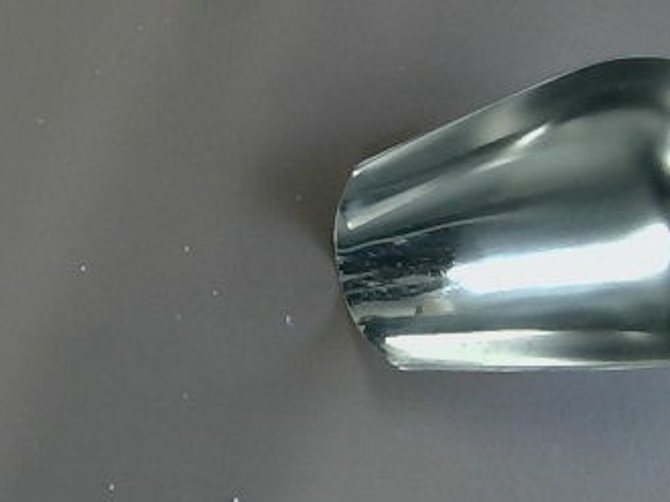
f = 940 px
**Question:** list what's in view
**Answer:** shiny metal scoop, grey surface, small white specks

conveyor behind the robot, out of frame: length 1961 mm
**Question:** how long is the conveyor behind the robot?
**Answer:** The conveyor is 1961 mm long.

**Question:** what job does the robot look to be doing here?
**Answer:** possibly scooping something

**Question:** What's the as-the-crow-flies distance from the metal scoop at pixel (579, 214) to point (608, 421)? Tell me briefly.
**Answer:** About 7.3 centimetres, straight-line.

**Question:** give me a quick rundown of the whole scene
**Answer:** A shiny, curved metal scoop comes in from the right side over a plain grey surface. A few tiny pale specks are scattered on the surface, mostly to the left. Nothing else is clearly visible.

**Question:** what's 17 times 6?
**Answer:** 17 times 6 is 102.

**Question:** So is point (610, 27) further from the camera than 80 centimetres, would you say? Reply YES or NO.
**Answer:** NO

